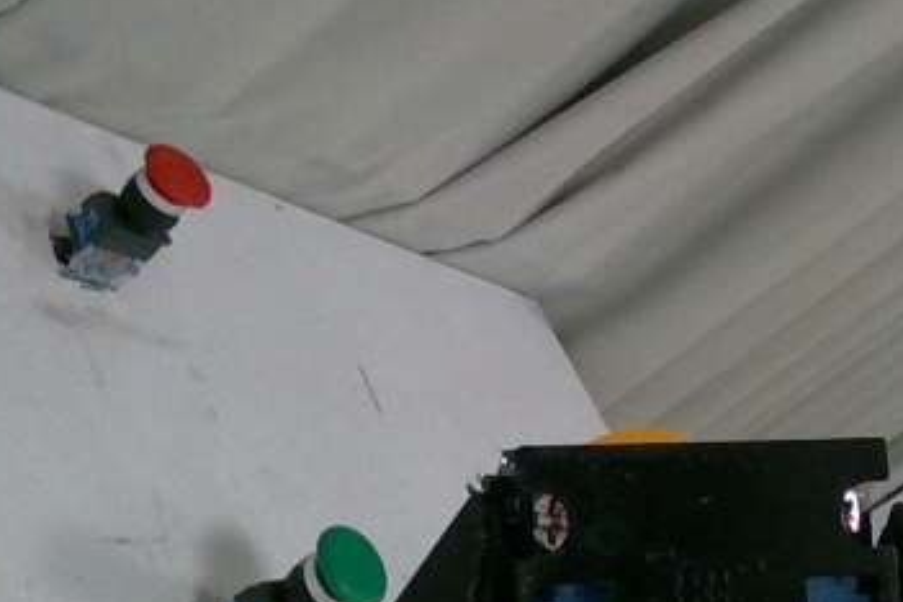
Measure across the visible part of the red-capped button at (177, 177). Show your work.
True size ≈ 3.7 cm
Endpoints: (149, 149), (205, 205)
Size in the image = √((205 − 149)² + (205 − 149)²) = 79 px
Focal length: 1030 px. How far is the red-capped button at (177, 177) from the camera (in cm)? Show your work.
Distance from the camera = focal length × true size / size in the image = 1030 × 3.7 / 79 = 48.2 cm
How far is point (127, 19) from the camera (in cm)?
53.0
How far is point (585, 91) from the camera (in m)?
0.789
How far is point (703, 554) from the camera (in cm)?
8.5
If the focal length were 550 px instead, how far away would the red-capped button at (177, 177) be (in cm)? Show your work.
Distance from the camera = focal length × true size / size in the image = 550 × 3.7 / 79 = 25.8 cm
